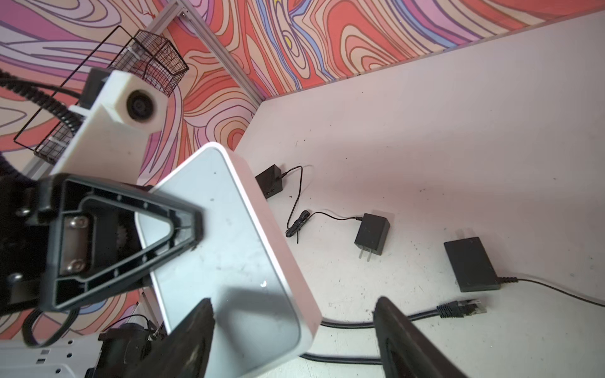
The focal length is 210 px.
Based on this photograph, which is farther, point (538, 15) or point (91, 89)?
point (538, 15)

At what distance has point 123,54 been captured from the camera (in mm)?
557

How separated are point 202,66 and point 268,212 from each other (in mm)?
800

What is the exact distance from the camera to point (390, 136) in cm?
40.6

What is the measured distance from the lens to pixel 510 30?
1.270 ft

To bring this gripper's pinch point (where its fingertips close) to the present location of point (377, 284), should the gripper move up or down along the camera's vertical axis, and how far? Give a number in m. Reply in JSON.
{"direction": "down", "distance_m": 0.076}

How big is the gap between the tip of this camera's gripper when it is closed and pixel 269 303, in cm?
1.0

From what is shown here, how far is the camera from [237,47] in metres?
0.727

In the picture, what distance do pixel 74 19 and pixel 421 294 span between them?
888 millimetres

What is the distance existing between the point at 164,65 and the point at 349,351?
77.2 cm

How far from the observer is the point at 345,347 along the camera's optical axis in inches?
11.14

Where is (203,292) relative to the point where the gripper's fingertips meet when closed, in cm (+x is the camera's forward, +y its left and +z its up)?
(0.8, 4.1, 0.4)

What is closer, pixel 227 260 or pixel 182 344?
pixel 182 344

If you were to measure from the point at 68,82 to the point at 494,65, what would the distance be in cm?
89.7

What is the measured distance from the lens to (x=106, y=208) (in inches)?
4.81

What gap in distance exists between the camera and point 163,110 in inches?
6.46

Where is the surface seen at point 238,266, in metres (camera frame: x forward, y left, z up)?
(0.098, 0.024, -0.034)

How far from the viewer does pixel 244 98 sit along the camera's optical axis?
0.854 metres

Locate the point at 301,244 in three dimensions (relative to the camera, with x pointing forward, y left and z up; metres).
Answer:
(0.406, -0.021, -0.101)

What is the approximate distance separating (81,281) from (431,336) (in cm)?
32.0

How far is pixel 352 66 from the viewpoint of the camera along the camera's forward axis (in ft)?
1.930

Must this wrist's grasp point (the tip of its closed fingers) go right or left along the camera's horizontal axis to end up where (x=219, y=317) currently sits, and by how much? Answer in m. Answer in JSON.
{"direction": "left", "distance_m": 0.032}

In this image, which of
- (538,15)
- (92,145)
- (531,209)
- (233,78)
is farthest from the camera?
(233,78)

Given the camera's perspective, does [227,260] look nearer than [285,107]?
Yes

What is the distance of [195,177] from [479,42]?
556 mm

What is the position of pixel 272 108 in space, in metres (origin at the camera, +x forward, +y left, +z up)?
(0.764, 0.065, 0.271)

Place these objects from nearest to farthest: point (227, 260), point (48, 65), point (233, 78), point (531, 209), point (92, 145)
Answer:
point (227, 260)
point (92, 145)
point (531, 209)
point (48, 65)
point (233, 78)
